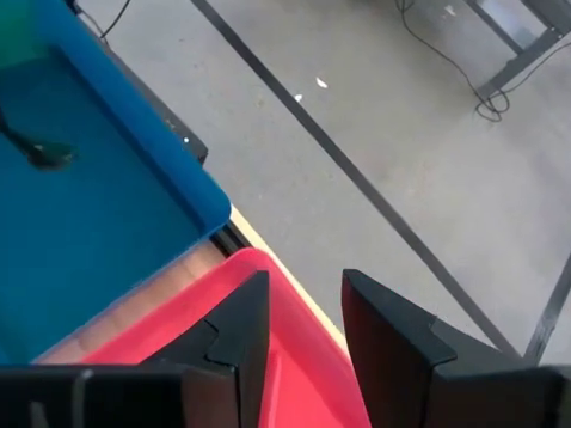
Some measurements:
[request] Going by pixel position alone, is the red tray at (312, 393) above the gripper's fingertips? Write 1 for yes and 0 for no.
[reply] 0
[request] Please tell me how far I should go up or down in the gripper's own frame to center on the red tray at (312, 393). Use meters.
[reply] Down by 0.193 m
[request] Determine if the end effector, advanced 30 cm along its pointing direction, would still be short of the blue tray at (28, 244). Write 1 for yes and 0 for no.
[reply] 0
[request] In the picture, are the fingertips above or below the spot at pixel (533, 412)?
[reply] Above
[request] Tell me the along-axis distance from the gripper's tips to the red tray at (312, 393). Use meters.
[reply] 0.152 m
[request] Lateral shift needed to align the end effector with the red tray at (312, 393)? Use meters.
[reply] Right by 0.021 m
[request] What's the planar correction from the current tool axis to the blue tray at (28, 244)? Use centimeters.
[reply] Left by 19.7 cm and down by 6.6 cm
